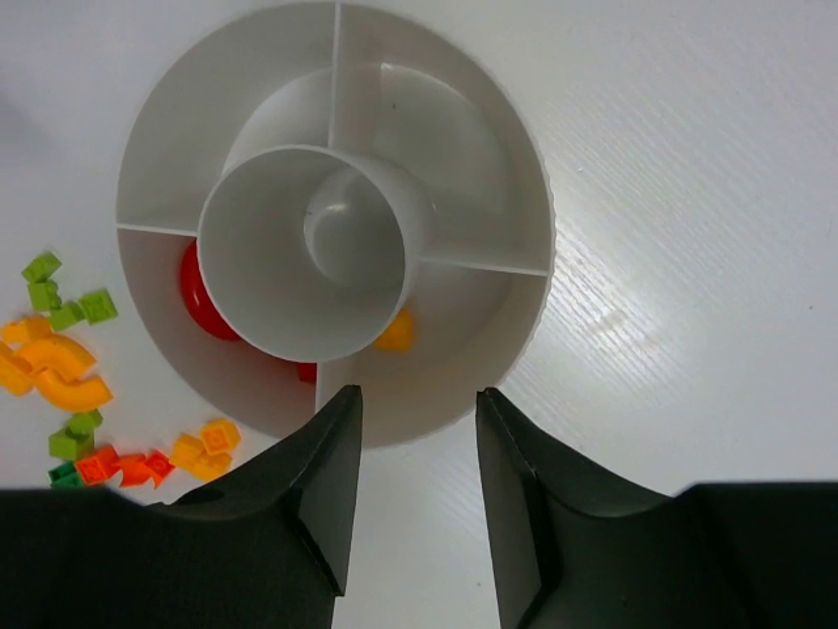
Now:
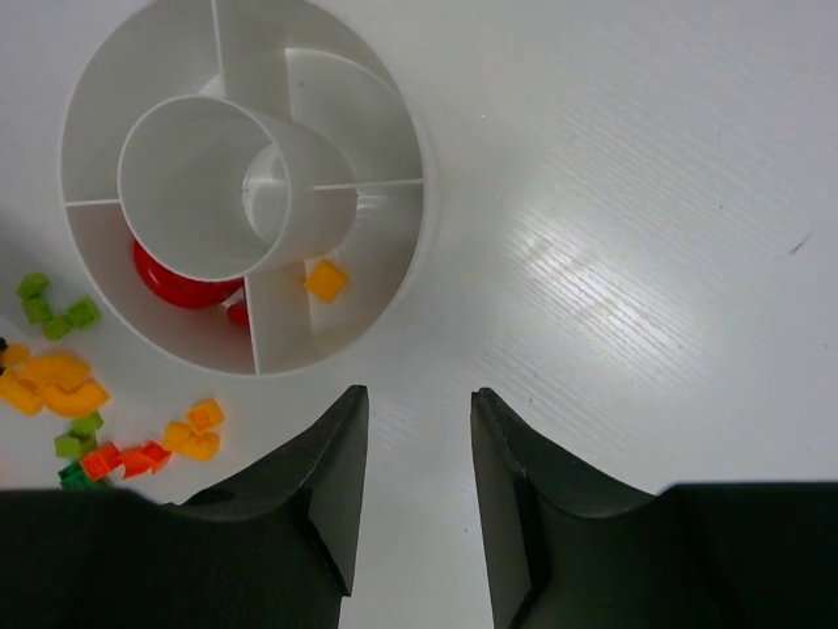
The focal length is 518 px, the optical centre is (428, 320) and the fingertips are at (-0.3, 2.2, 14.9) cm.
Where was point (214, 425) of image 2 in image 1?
[230, 447]
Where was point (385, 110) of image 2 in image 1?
[483, 150]
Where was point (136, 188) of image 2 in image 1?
[216, 232]
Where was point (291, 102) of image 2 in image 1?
[378, 126]
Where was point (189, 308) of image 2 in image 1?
[221, 338]
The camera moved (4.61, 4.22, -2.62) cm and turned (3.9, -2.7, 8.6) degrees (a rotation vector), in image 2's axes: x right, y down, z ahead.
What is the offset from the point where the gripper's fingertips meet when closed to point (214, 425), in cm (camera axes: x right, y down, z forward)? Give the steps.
In image 1: (230, 447)
Lens distortion: small
Corrected for the turn = (230, 447) rotated by (-3.9, 2.7, -8.6) degrees = (277, 509)
Disparity in y = 509 - 425 = 84 px
Pixels from centre = 509 - 320 = 189 px
Depth = (focal length × move down - pixels from centre × move ahead) / disparity = (518 × 4.22 - 189 × (-2.62)) / 84 = (2185.96 - (-495.18)) / 84 = 2681.14 / 84 = 31.9 cm
Right of the camera = (x - centre x) × depth / focal length = (214 - 428) × 31.9 / 518 = -13.2 cm
Down from the camera = (y - centre y) × depth / focal length = (425 - 320) × 31.9 / 518 = 6.5 cm
Offset = (right, down, depth) - fingertips = (-13.2, 6.5, 31.9) - (-0.3, 2.2, 14.9) = (-12.9, 4.3, 17.0) cm
Would closing now pinch that exact spot? no
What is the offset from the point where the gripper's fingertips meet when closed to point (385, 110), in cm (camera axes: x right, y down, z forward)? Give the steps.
In image 1: (483, 150)
Lens distortion: small
Corrected for the turn = (483, 150) rotated by (-3.9, 2.7, -8.6) degrees = (483, 179)
Disparity in x = 483 - 385 = 98 px
Pixels from centre = 483 - 428 = 55 px
Depth = (focal length × move right - pixels from centre × move ahead) / disparity = (518 × 4.61 - 55 × (-2.62)) / 98 = (2387.98 - (-144.1)) / 98 = 2532.08 / 98 = 25.8 cm
Right of the camera = (x - centre x) × depth / focal length = (385 - 428) × 25.8 / 518 = -2.1 cm
Down from the camera = (y - centre y) × depth / focal length = (110 - 320) × 25.8 / 518 = -10.5 cm
Offset = (right, down, depth) - fingertips = (-2.1, -10.5, 25.8) - (-0.3, 2.2, 14.9) = (-1.8, -12.7, 10.9) cm
Would closing now pinch that exact spot? no
